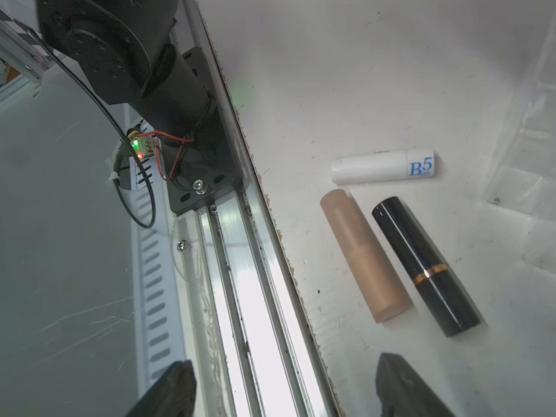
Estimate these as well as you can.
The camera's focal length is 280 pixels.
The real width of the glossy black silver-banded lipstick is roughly 21 millimeters.
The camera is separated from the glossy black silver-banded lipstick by 162 millimeters.
